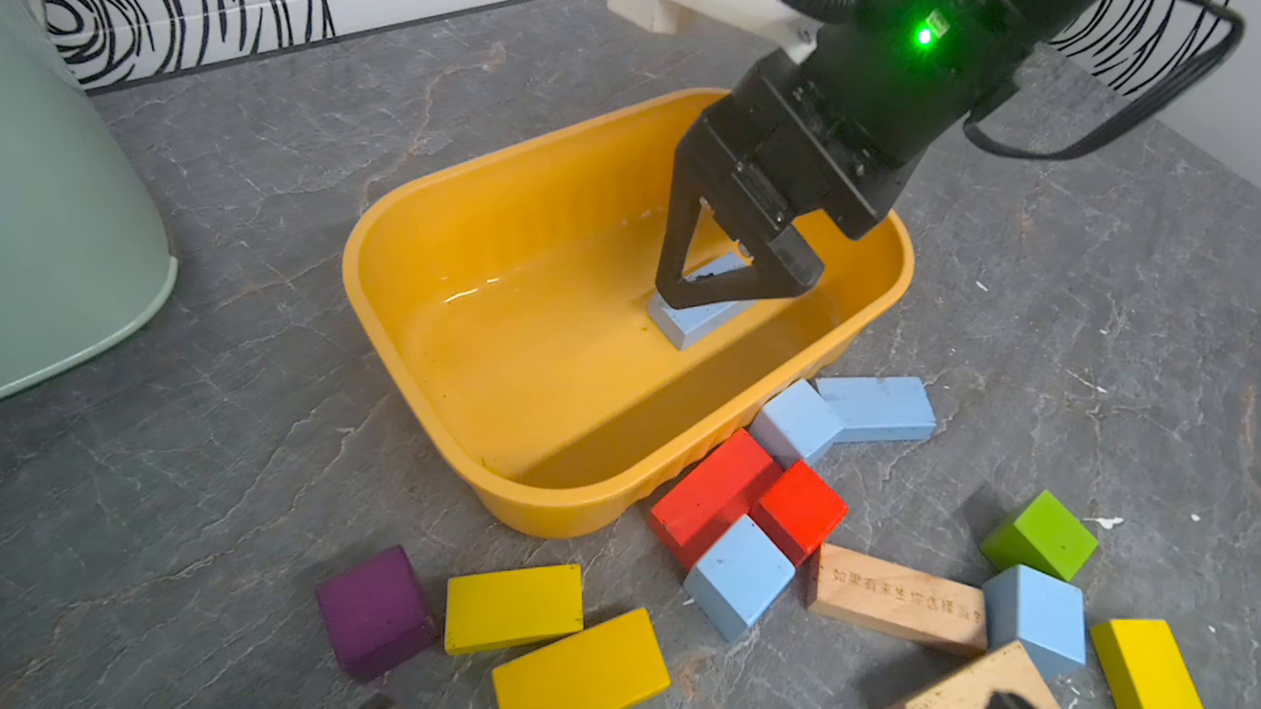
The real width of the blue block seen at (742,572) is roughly 3.7 cm.
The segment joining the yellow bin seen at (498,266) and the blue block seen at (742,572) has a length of 19.2 cm.
